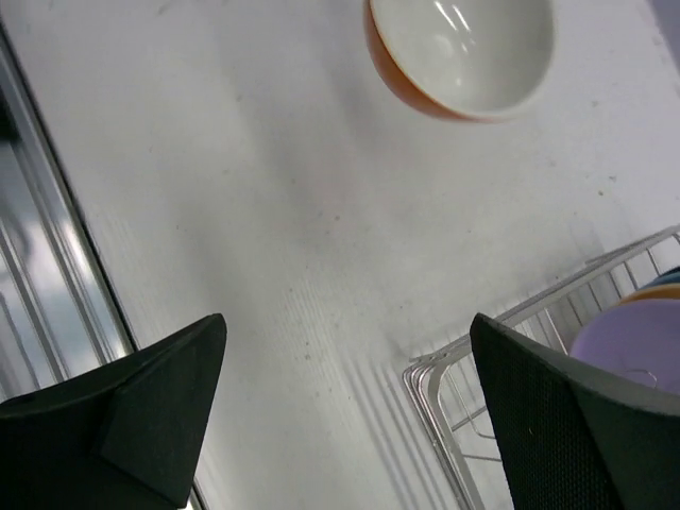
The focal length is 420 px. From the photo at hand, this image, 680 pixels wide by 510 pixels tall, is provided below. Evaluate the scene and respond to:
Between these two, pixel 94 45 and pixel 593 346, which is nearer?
pixel 94 45

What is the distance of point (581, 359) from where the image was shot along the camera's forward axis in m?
0.380

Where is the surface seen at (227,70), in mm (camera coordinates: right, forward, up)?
(-104, 358, 165)

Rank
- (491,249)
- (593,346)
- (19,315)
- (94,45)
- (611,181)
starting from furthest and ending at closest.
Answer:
(611,181) > (491,249) > (593,346) > (94,45) > (19,315)

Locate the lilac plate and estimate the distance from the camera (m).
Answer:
[638, 345], 0.341 m

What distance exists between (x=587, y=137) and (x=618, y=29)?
0.160 metres

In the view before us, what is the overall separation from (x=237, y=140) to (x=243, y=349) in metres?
0.174

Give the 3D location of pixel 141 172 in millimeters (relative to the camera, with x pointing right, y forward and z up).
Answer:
(-163, 328, 70)

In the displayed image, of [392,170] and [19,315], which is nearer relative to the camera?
[19,315]

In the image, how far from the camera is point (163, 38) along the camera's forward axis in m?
0.346

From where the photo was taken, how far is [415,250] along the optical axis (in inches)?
15.31

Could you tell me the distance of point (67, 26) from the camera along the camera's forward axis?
325mm

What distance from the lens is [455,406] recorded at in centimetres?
38.1

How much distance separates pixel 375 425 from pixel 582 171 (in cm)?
35.3

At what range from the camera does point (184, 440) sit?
4.36 inches

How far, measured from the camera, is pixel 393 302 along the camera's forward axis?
37.6 cm

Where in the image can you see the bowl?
[462,53]

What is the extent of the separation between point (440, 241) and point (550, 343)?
0.156m

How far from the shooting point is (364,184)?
0.382m
